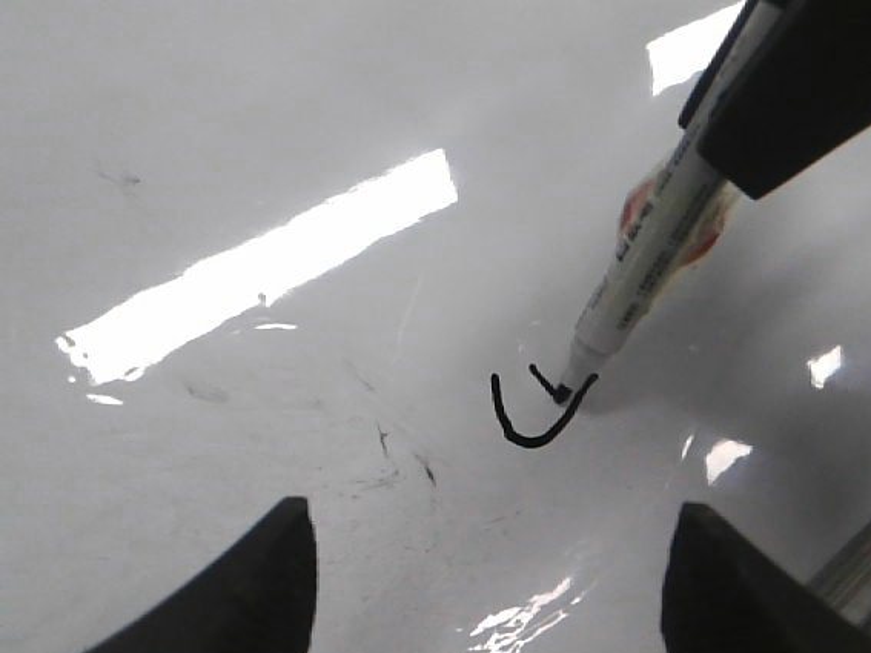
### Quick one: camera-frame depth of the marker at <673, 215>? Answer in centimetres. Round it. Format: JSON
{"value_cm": 20}

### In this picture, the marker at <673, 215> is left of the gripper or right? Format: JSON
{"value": "right"}

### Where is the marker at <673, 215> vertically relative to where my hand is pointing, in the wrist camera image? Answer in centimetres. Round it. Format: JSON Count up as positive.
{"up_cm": 3}

